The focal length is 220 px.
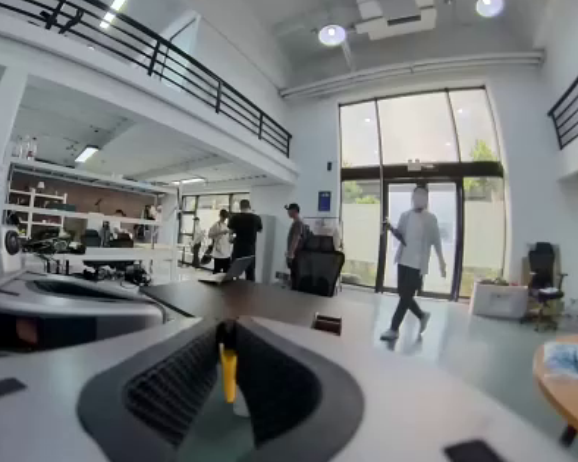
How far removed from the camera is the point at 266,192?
5.17 metres

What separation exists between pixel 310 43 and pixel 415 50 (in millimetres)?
2234

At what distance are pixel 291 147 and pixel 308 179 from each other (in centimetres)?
90.1

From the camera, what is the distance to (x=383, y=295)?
4.39 meters

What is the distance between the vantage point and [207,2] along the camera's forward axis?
2383 mm

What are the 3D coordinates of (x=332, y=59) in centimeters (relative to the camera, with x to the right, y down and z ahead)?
(120.5, -387.1, 435.3)

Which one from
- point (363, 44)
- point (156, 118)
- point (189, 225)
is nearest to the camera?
point (156, 118)

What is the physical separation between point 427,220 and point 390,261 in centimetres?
212.1

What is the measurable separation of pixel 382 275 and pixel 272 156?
315.3 cm

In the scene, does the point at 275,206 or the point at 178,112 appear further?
the point at 275,206

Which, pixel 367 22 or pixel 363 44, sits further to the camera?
pixel 363 44

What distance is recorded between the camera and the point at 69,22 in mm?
988

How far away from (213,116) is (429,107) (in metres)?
4.28

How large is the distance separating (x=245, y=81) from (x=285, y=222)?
119.17 inches

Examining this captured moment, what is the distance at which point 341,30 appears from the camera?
2.95 m

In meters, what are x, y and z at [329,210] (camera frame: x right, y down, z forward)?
(0.830, -0.410, 4.624)

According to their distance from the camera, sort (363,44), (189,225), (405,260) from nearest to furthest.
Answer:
(405,260) → (363,44) → (189,225)

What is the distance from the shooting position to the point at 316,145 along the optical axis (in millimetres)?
4720

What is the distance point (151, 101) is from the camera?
178.3 cm

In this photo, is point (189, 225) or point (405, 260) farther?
point (189, 225)

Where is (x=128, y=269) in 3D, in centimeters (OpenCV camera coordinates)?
(-173.2, 47.5, 202.6)

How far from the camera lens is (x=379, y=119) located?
4.42m

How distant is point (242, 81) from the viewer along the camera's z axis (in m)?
3.47
